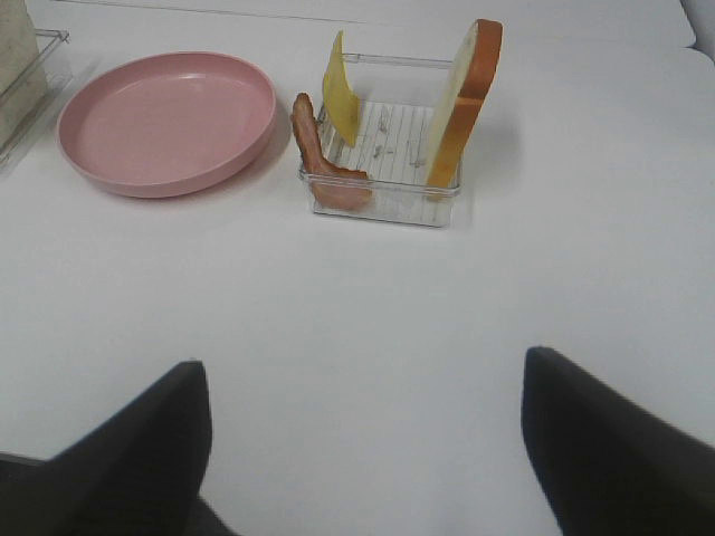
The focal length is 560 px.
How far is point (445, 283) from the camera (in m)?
0.439
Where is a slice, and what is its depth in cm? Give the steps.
Location: (465, 92)
Endpoints: (429, 185), (492, 21)
Size in pixels = √((492 − 429)² + (185 − 21)²) = 176 px
Actual size ≈ 13.3 cm
Depth = focal length × actual size / size in pixels = 560 × 13.3 / 176 = 42.3 cm
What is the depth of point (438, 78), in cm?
57.2
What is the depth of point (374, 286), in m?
0.438
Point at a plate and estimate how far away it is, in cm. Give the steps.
Location: (164, 125)
Endpoints: (59, 143), (275, 107)
Size in pixels = √((275 − 59)² + (143 − 107)²) = 219 px
Actual size ≈ 19.8 cm
Depth = focal length × actual size / size in pixels = 560 × 19.8 / 219 = 50.6 cm
